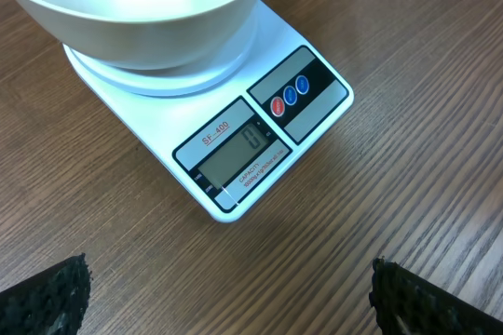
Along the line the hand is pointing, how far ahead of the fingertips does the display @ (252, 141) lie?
0.130 m forward.
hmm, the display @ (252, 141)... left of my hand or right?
The answer is right.
